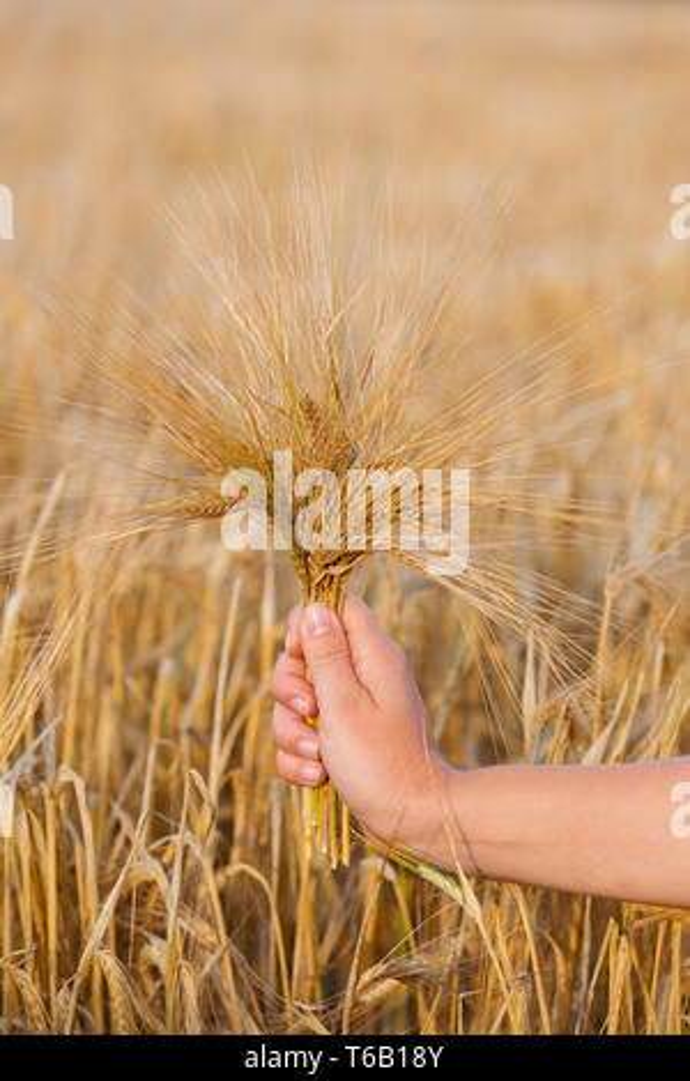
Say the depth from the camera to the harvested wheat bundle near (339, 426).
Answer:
Roughly 94.6 cm.
